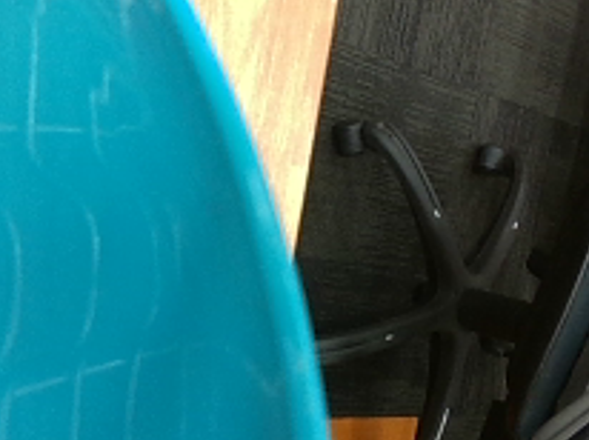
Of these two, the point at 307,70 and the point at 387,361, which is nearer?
the point at 307,70

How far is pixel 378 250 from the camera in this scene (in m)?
1.450

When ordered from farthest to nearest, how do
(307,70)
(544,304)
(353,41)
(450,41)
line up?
(450,41), (353,41), (544,304), (307,70)

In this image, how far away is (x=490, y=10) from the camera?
156.2 centimetres

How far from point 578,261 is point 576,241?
0.030m

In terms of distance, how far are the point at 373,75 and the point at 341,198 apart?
20.1 centimetres

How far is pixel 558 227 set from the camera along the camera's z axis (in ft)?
5.867

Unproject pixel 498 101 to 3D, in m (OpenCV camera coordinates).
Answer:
(0.369, -0.215, 1.610)

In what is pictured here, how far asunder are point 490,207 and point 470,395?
0.351 metres

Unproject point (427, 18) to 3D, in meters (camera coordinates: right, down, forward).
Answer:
(0.218, -0.332, 1.457)

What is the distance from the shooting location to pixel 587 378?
1.083 meters

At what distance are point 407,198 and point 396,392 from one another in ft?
1.264

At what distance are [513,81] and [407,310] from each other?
0.528m

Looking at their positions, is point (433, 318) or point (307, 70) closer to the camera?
point (307, 70)

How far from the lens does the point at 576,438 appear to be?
926mm

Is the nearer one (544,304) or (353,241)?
(544,304)

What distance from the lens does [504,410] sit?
119.1 centimetres

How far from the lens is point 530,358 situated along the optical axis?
1065 mm

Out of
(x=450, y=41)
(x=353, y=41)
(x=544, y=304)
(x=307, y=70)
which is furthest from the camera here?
(x=450, y=41)

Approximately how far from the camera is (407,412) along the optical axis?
5.103 ft

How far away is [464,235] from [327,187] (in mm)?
356

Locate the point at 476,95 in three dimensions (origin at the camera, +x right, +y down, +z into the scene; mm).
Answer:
(319, -219, 1564)

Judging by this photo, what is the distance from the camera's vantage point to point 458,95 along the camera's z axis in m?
1.534
